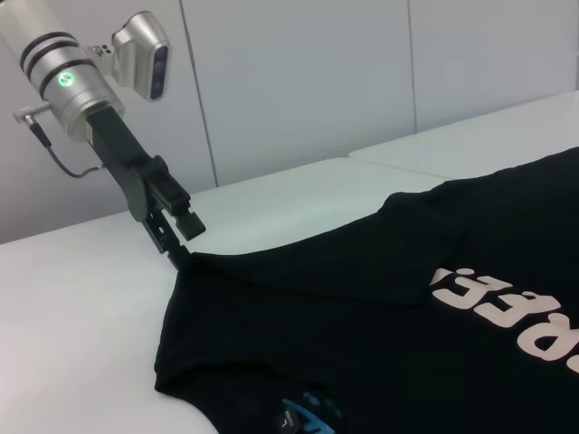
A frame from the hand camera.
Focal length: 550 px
What distance separates the point at (251, 193) from the camera (cm)?

77.4 centimetres

How much distance separates the camera from the point at (413, 43) (cm)?

97.5 centimetres

Tell me how far into the scene the point at (247, 114) sits, measured from the camera. Answer in cm.

88.6 centimetres

What is the distance between the point at (146, 400) and the point at (378, 244), measured point to point (cm)?

25.3 centimetres

how far between the point at (247, 114) and the point at (217, 254)
Answer in cm.

37.9 centimetres

How much distance lies between the point at (251, 193) and the point at (413, 43), point to point (cm)?

43.5 centimetres

Depth comparison between the point at (146, 400) and the point at (217, 254): which is farther?

the point at (217, 254)

Is the point at (378, 244) further away from the camera than the point at (201, 153)? (yes/no)

no

